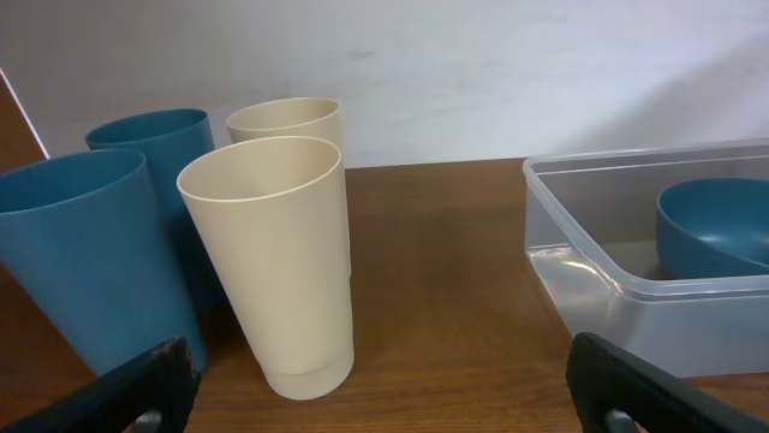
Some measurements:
Seen in this image, does the blue cup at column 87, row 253 lie right or left of the gripper?
Left.
Should the robot shift its gripper right or left to close the space between the gripper and the blue bowl at column 711, row 209?
Right.
With respect to the blue cup, where is the blue bowl at column 711, row 209 in depth from the camera: closer or farther?
Farther.
